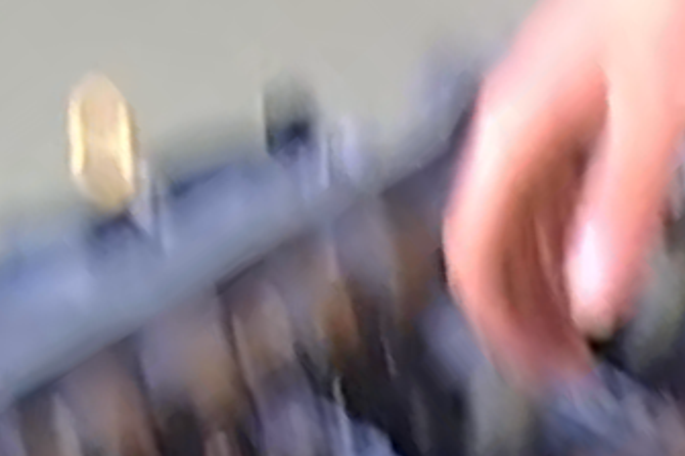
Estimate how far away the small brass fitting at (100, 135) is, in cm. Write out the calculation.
Edge pixels: (92, 74), (115, 212)
True size ≈ 6.5 cm
Apparent size = √((115 - 92)² + (212 - 74)²) = 140 px
Focal length ≈ 1450 px
Depth = focal length × true size / apparent size = 1450 × 6.5 / 140 = 67.3 cm
